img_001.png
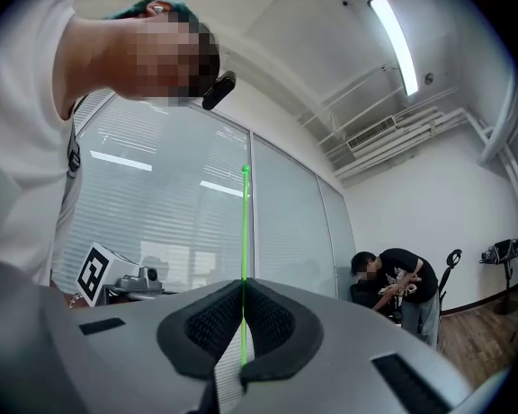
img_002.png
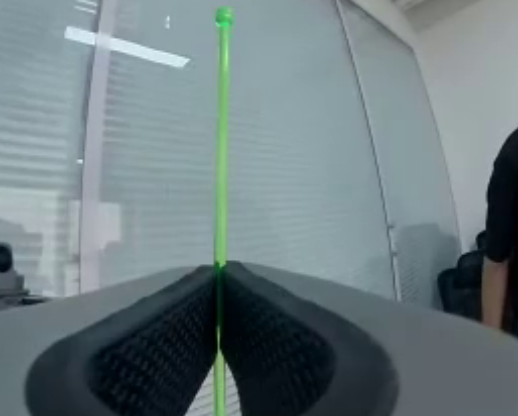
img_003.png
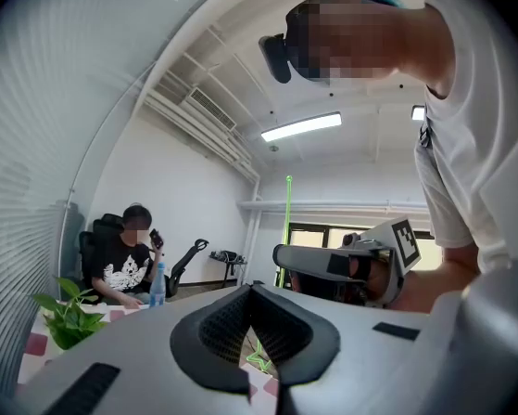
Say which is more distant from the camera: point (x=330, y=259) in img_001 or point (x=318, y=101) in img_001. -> Point (x=318, y=101) in img_001.
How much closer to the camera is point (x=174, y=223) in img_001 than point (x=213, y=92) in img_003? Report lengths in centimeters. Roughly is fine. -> 147 centimeters.
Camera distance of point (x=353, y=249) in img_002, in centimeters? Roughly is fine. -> 105 centimeters.
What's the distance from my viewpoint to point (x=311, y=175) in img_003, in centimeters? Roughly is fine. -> 318 centimeters.
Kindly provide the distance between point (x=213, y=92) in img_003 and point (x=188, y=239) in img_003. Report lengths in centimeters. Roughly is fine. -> 275 centimeters.
